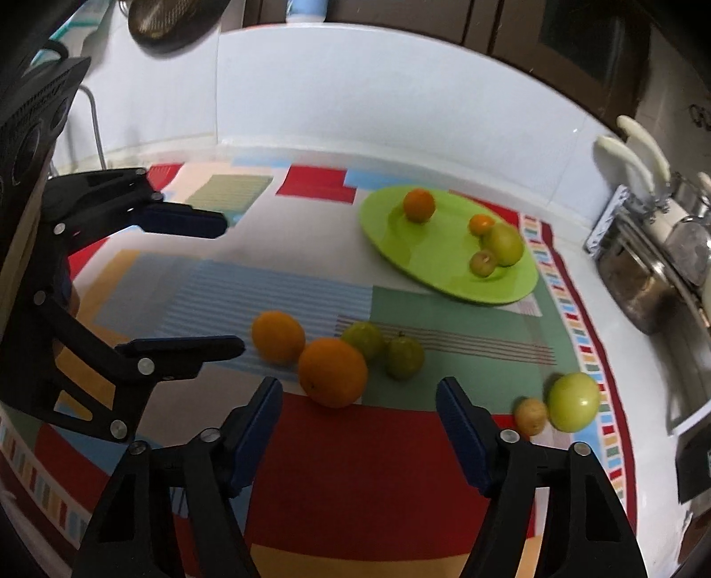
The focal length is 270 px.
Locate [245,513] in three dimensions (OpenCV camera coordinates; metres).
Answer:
(-0.063, 0.116, 0.110)

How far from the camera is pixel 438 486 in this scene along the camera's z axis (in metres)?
0.14

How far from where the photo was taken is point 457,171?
37.1 cm

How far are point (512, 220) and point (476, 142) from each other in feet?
0.44

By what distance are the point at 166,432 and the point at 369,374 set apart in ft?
0.48

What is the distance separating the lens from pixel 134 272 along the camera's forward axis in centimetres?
21.0

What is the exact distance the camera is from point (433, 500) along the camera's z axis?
130mm

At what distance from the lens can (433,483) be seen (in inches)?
5.42

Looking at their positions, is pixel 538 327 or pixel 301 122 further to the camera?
pixel 301 122

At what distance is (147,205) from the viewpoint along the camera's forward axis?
0.362ft

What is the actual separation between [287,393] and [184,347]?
84 mm

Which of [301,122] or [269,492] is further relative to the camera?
[301,122]

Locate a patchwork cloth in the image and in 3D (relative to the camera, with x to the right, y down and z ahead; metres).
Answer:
[356, 445], at (-0.002, 0.084, 0.150)

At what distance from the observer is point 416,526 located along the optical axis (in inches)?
4.66

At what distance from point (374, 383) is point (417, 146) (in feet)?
1.15

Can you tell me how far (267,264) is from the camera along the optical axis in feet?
0.79

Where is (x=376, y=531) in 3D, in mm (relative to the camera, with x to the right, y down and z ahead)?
(9, 127, 115)
